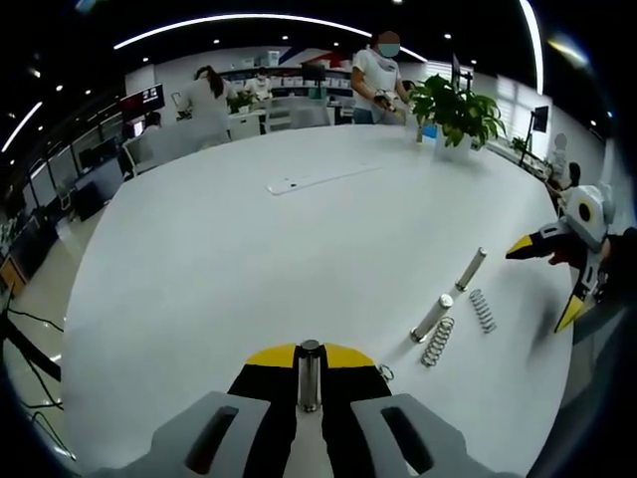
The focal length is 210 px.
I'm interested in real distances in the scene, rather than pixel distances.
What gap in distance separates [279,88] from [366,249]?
536.7 cm

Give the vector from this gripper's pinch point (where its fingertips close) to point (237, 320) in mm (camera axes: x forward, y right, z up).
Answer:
(69, -76, -11)

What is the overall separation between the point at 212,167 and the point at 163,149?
1.633ft

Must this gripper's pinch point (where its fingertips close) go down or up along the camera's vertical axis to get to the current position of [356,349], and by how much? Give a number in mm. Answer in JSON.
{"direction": "down", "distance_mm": 28}

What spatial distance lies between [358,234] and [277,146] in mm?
533

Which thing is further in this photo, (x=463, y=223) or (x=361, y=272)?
(x=463, y=223)

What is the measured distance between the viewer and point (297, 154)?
0.565 metres

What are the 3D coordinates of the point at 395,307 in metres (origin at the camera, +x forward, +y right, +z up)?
(0.193, 0.082, -0.059)

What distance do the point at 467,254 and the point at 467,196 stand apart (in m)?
0.241

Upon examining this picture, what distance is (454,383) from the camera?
124 mm

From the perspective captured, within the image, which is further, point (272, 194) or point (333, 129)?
point (333, 129)

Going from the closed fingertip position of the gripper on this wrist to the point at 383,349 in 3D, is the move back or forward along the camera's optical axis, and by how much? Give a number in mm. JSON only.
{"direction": "forward", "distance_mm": 45}

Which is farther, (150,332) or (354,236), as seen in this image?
(354,236)

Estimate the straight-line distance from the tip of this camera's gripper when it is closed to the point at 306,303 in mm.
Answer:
86

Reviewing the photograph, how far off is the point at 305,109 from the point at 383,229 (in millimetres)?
2395

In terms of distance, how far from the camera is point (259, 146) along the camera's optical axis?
0.670 metres

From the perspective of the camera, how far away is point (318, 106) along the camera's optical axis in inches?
79.16

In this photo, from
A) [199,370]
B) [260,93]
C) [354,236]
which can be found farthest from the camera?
[260,93]

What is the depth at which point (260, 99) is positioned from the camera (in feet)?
9.926

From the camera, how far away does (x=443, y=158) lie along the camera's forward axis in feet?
2.036

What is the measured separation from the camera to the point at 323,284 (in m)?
0.218

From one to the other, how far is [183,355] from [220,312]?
0.060 m

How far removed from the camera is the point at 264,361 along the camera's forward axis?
0.087m

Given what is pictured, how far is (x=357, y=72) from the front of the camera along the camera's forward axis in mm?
1014

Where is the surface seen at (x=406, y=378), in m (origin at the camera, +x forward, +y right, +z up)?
(0.137, 0.077, -0.108)

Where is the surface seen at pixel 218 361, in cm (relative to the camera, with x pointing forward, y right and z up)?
(15.0, -8.2, -9.9)

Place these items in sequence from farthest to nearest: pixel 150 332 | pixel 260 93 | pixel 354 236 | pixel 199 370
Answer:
pixel 260 93
pixel 354 236
pixel 150 332
pixel 199 370
